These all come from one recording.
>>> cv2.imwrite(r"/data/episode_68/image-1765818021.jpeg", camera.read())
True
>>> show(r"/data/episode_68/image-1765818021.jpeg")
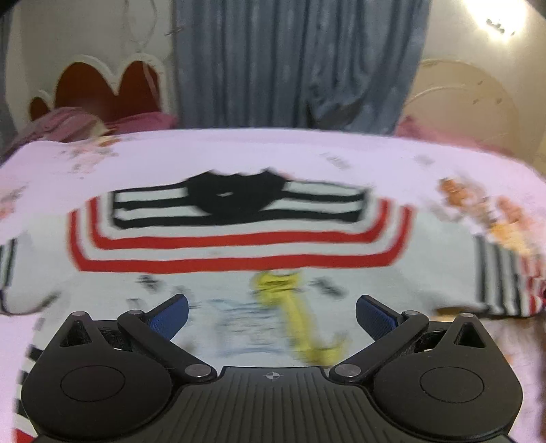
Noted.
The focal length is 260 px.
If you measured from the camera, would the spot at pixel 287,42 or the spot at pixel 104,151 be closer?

spot at pixel 104,151

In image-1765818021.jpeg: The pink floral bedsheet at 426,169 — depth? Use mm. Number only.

465

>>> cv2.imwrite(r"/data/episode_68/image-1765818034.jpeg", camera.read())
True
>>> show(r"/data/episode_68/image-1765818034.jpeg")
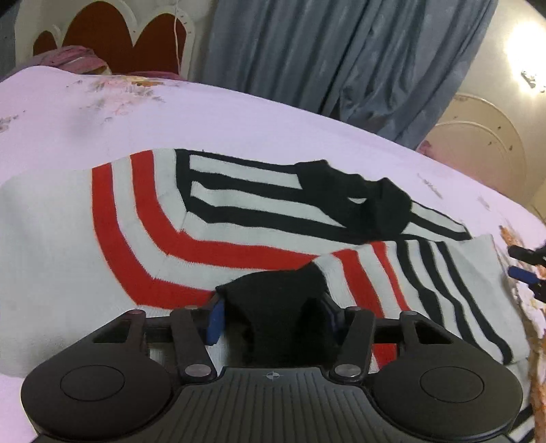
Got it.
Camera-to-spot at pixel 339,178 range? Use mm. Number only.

279

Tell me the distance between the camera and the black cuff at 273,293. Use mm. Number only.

139

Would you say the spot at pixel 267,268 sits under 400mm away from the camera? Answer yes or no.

Yes

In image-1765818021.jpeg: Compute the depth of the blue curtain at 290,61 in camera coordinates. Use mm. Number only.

1213

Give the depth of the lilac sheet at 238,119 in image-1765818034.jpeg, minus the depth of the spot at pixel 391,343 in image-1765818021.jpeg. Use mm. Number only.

253

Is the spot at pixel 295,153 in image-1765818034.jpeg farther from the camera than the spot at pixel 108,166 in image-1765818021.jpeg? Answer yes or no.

No

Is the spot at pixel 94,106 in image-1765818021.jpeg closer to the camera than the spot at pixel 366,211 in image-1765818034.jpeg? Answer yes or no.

No

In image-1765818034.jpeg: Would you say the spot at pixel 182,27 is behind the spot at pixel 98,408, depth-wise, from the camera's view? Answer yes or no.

Yes

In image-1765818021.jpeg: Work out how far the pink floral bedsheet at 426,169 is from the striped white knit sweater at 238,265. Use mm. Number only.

446

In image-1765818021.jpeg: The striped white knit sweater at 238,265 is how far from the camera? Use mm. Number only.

278

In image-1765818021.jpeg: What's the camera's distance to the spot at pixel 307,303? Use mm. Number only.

245

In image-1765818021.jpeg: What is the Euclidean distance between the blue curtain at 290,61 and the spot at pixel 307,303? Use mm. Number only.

1444

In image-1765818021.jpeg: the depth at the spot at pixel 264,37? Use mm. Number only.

1110

